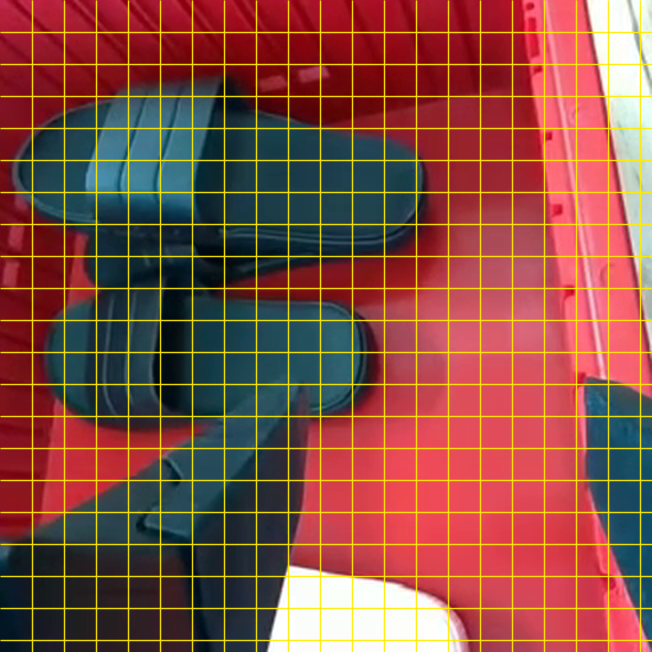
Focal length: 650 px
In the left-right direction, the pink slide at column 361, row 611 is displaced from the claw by 0.033 metres to the left.
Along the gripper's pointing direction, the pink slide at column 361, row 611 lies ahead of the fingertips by 0.205 metres.
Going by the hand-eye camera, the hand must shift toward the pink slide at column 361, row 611 down.
